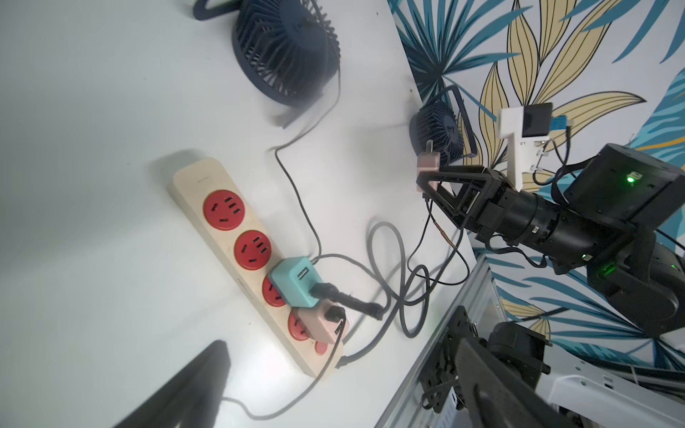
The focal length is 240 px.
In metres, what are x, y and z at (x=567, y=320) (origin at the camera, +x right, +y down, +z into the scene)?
(0.565, 0.254, 0.599)

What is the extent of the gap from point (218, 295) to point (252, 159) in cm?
14.5

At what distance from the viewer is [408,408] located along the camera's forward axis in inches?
14.62

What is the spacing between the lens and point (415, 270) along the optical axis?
0.421m

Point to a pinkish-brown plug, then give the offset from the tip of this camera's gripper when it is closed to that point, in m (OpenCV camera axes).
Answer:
[428, 165], offset (0.112, -0.107, 0.214)

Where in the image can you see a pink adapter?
[323, 322]

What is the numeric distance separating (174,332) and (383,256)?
11.52 inches

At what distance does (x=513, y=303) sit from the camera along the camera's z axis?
2.209ft

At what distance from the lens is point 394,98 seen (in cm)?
52.7

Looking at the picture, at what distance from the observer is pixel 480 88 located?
56.3cm

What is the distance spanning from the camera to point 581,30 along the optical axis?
1.413 ft

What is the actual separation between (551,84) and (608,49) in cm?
8.1

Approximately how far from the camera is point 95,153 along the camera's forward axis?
0.649ft

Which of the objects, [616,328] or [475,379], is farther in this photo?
[616,328]

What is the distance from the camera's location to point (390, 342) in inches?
14.74

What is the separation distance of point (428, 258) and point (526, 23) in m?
0.481

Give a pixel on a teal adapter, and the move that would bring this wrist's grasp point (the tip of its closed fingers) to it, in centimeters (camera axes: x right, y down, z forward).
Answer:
[296, 284], offset (-4.0, 0.8, 11.4)

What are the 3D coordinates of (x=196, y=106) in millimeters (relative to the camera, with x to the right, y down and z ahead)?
(-156, -106, 256)

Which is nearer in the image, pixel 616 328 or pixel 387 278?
pixel 387 278

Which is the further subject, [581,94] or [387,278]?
[581,94]
